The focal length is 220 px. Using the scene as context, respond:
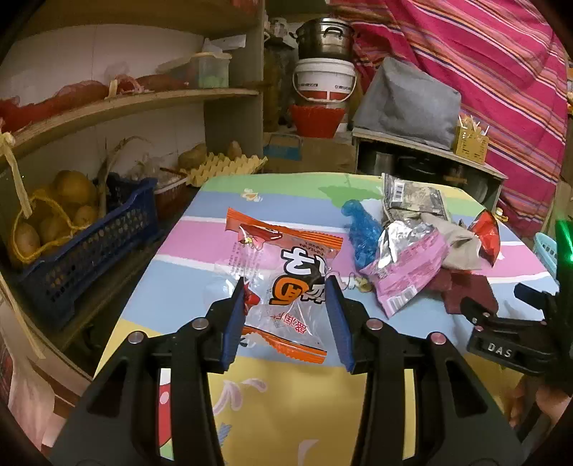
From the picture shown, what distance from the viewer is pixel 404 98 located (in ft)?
2.400

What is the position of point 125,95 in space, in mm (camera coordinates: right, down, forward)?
(-266, -220, 243)

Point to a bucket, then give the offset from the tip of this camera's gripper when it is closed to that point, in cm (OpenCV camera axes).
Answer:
[324,81], offset (17.7, -71.1, 71.7)

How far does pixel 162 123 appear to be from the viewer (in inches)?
24.18

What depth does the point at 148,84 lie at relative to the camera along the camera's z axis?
34.8 cm

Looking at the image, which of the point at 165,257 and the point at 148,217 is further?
the point at 148,217

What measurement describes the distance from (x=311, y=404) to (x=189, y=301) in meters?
0.154

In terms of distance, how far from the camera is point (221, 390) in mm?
131

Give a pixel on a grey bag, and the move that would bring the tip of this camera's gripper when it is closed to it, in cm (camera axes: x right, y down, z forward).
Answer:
(408, 104), offset (52.7, -56.7, 60.6)

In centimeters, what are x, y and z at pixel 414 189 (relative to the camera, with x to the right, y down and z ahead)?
(21.8, -6.6, 32.6)

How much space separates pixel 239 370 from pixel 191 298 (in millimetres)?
96

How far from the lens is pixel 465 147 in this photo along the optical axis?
0.666 metres

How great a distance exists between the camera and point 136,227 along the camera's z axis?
1.209 feet

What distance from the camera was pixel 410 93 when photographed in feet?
2.315

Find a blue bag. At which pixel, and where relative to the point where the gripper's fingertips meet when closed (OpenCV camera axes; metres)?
[362, 229], offset (0.091, -0.033, 0.123)

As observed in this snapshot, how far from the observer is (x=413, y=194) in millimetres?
325

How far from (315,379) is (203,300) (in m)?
0.135

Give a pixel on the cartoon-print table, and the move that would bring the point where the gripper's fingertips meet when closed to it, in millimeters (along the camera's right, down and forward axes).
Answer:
(279, 412), offset (-4, 99, -12)

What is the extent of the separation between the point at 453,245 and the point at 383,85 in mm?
909

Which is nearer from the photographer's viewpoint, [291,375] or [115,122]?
[291,375]
